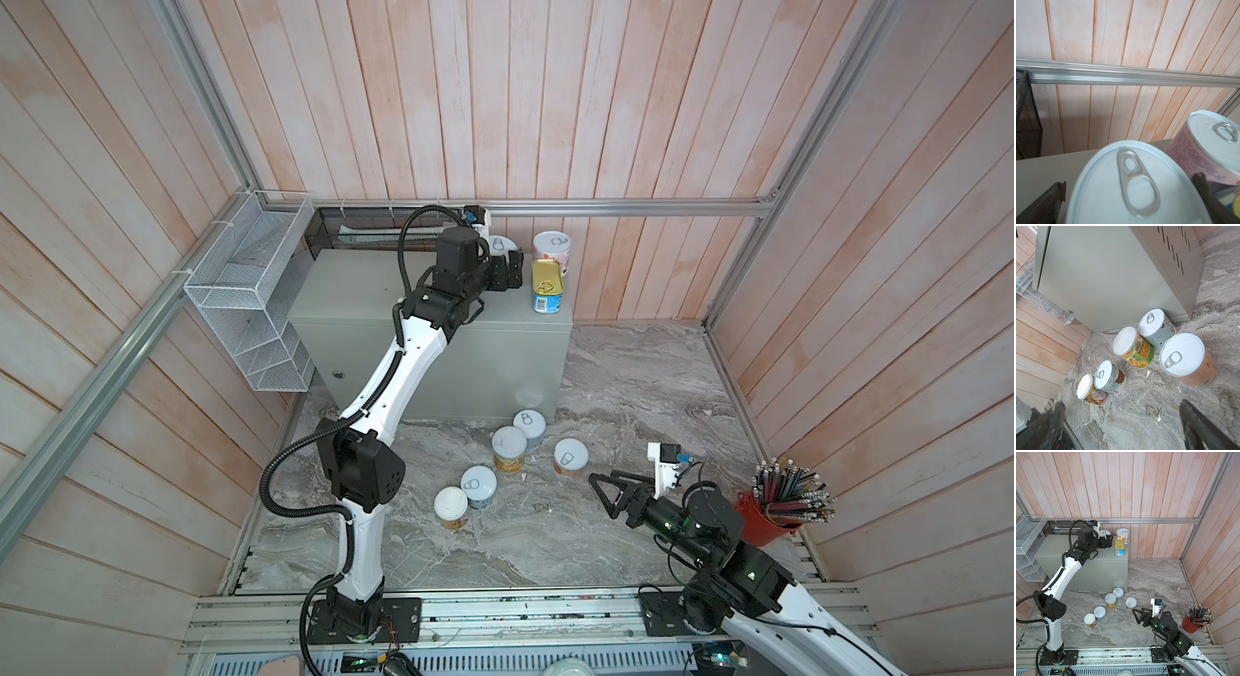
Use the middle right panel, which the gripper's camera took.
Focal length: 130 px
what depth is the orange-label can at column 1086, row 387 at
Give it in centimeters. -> 34.6 cm
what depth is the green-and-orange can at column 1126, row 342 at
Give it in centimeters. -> 29.5 cm
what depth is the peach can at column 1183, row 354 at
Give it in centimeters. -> 20.7 cm
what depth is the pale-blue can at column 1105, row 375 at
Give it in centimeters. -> 33.3 cm
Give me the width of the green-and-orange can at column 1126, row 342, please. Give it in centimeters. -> 6.6 cm
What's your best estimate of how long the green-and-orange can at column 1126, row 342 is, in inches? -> 4.3 in
